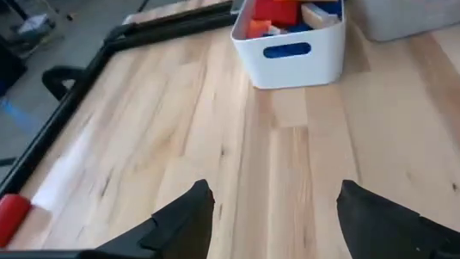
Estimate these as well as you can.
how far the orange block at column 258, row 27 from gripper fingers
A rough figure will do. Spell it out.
Thirty-three centimetres
